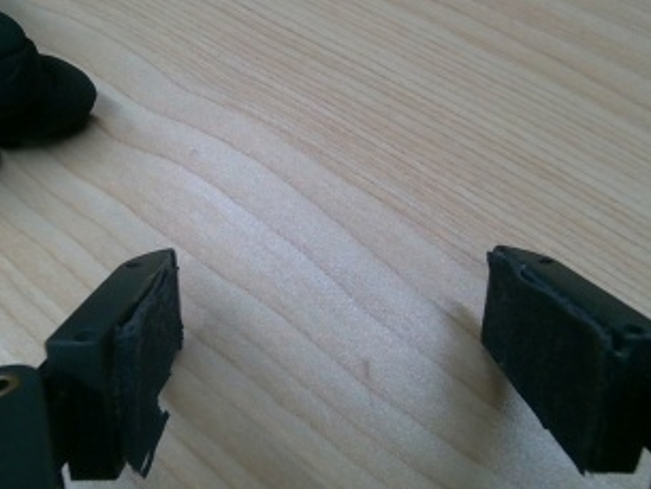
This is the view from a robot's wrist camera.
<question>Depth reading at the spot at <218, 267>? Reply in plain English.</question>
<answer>The z-distance from the camera to the spot at <218, 267> is 11.4 centimeters.</answer>
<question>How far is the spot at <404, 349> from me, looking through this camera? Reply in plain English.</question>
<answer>The spot at <404, 349> has a depth from the camera of 10.7 centimeters.</answer>
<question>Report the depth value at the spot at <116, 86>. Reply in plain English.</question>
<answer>The spot at <116, 86> appears at a camera distance of 14.3 centimeters.</answer>
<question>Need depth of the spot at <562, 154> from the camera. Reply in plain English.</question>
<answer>The distance from the camera to the spot at <562, 154> is 14.1 centimeters.</answer>
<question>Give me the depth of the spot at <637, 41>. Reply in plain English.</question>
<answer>Looking through the camera, the spot at <637, 41> is about 17.1 centimeters away.</answer>
